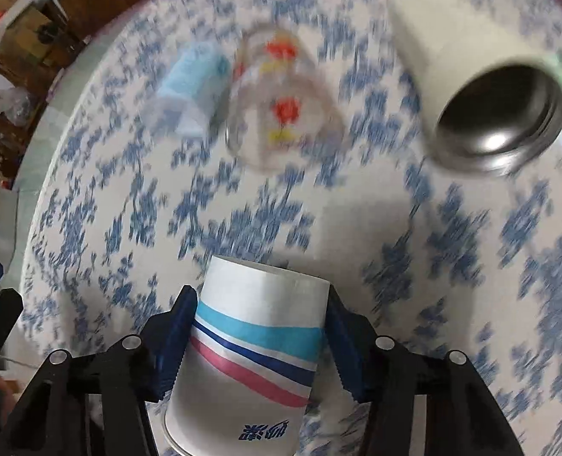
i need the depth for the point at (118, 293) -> 19.2 cm.
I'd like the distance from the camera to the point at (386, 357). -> 6.8 cm.
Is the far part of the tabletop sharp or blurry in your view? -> somewhat blurry
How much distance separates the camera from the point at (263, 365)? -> 7.7 cm.
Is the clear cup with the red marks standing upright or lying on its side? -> lying on its side
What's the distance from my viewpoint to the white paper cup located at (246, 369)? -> 7.6 cm.
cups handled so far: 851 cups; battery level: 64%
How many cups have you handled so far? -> I have handled 851 cups so far.
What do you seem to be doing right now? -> picking up or placing a cup
